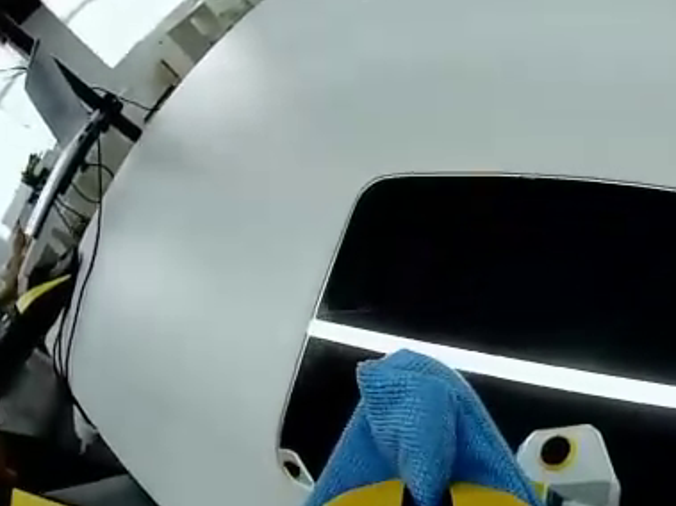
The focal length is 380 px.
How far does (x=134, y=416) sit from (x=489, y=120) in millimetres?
322

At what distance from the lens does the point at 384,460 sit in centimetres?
9.9

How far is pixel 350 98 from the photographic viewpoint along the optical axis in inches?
11.19

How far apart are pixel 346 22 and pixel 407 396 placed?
446 millimetres

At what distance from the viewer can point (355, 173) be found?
0.756ft

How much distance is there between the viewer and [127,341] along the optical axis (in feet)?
0.976

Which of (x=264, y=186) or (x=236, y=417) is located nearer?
(x=236, y=417)

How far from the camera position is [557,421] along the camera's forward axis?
10.4cm

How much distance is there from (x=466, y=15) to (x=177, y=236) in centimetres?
33.0

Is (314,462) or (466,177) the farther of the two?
(466,177)

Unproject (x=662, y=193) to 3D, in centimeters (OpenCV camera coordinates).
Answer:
(14.0, -3.4, 12.0)

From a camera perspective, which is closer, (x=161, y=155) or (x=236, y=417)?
(x=236, y=417)

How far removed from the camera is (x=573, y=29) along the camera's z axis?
0.212 meters

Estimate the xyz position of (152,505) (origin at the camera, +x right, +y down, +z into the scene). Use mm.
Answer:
(-138, 162, 193)

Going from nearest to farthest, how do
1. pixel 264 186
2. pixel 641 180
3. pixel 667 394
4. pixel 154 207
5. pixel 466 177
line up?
pixel 667 394 < pixel 641 180 < pixel 466 177 < pixel 264 186 < pixel 154 207

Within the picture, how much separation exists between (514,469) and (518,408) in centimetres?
3.2

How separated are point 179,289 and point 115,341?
114mm

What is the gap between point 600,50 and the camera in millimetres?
188

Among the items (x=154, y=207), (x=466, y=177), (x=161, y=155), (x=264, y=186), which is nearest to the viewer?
(x=466, y=177)

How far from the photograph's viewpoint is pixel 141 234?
38.4 centimetres

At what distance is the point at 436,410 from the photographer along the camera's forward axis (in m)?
0.095

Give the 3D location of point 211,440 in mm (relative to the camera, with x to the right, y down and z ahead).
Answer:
(-78, 104, 189)

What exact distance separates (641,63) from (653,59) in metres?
0.013
